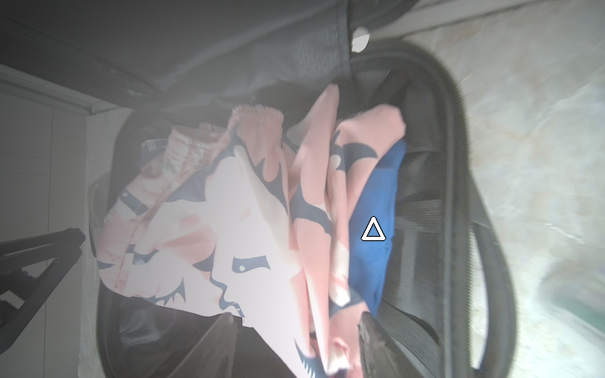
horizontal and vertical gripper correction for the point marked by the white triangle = Right by 0.058 m; up by 0.006 m.
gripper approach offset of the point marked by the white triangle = 0.062 m.
